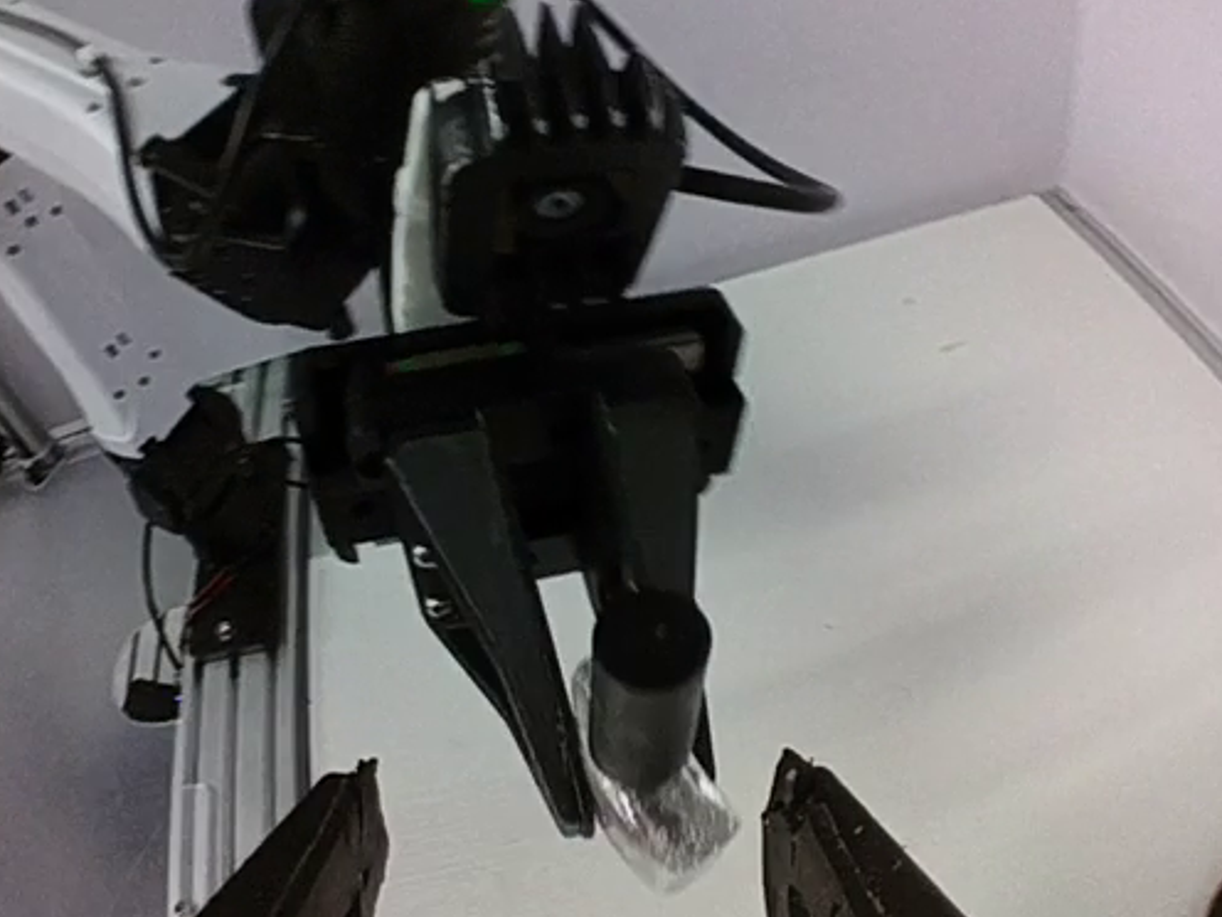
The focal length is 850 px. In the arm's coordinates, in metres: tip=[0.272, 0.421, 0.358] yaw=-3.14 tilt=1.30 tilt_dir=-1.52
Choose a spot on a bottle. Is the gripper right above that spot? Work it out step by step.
Bottle: pixel (668, 819)
Going straight down, the gripper lands at: (635, 870)
Error right in the picture ~ 0.007 m
Error up in the picture ~ 0.007 m
Picture right, in the arm's axes = (cos(yaw), sin(yaw)) = (cos(-3.14), sin(-3.14)) = (-1.000, -0.002)
Picture up, in the arm's axes = (-sin(yaw), cos(yaw)) = (0.002, -1.000)
Move = error right * picture right + error up * picture up = 0.007 * (-1.000, -0.002) + 0.007 * (0.002, -1.000) = (-0.007, -0.007) m
Target = tip + move = (0.272, 0.421) + (-0.007, -0.007) = (0.265, 0.414) m
Distance to move = sqrt((-0.007)**2 + (-0.007)**2) = 0.010 m
Lined up (within 0.02 m)? 0.010 < 0.02, so yes
